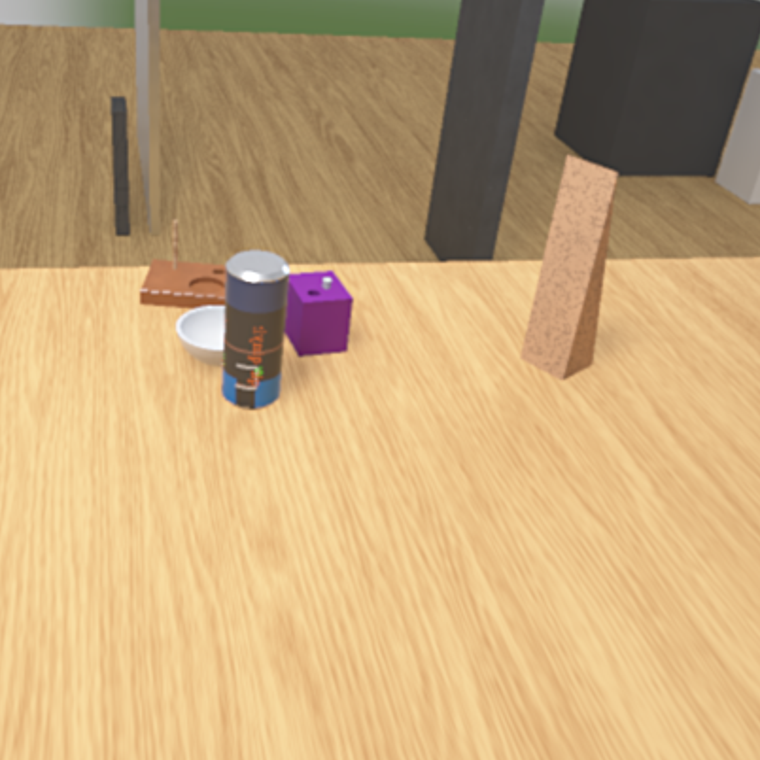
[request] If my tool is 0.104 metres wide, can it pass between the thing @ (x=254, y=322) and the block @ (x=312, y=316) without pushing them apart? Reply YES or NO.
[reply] NO
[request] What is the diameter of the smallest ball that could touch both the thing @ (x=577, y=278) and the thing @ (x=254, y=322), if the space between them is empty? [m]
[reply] about 0.258 metres
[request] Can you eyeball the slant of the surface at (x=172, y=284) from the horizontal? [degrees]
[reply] about 2 deg
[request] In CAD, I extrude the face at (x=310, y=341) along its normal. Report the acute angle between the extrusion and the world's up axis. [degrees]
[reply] about 90 deg
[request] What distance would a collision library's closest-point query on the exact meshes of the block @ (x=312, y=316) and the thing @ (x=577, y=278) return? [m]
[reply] about 0.176 metres
